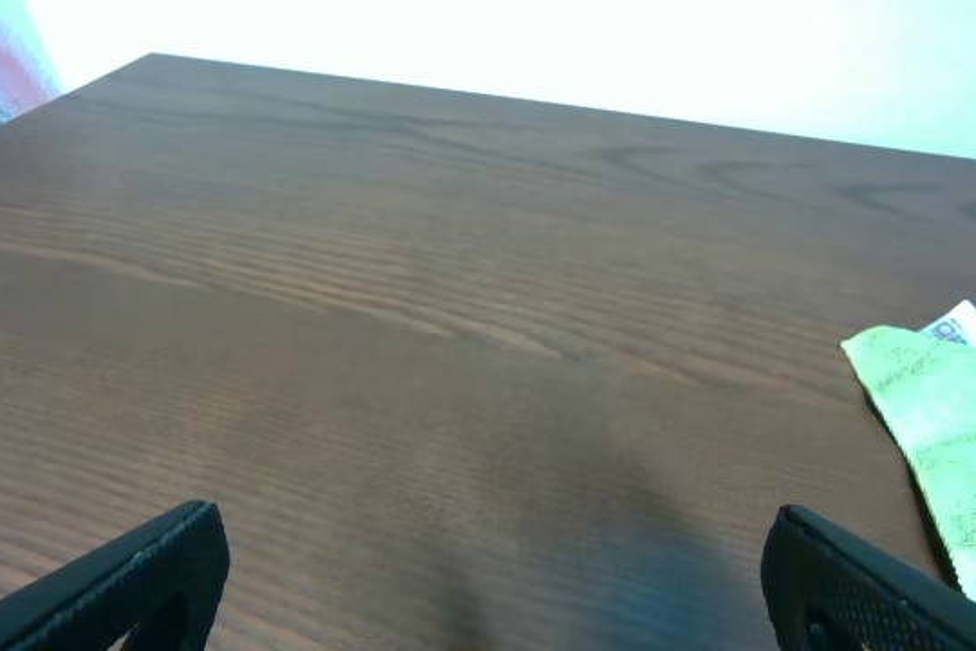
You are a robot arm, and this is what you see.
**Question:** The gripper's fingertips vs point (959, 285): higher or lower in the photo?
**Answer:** lower

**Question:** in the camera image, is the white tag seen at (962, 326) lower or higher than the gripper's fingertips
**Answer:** higher

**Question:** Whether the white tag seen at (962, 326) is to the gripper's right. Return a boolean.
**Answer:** true

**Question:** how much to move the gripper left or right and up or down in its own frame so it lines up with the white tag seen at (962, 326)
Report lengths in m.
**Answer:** 0.285 m right and 0.082 m down

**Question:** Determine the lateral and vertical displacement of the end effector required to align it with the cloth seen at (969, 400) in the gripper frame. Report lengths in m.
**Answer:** 0.228 m right and 0.081 m down

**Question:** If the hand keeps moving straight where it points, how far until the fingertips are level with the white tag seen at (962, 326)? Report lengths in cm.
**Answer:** 24.5 cm

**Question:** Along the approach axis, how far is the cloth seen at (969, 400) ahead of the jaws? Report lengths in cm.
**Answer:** 16.3 cm

